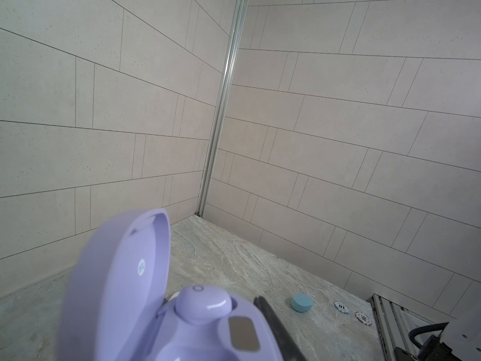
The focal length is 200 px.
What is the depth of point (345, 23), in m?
0.63
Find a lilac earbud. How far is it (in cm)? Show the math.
Location: (203, 305)
Edges: (175, 305), (231, 305)
Apparent size = 231 - 175 = 56 px
Real size ≈ 2.2 cm
Depth = focal length * real size / apparent size = 200 * 2.2 / 56 = 7.9 cm
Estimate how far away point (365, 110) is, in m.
0.63
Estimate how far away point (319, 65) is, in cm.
67.5
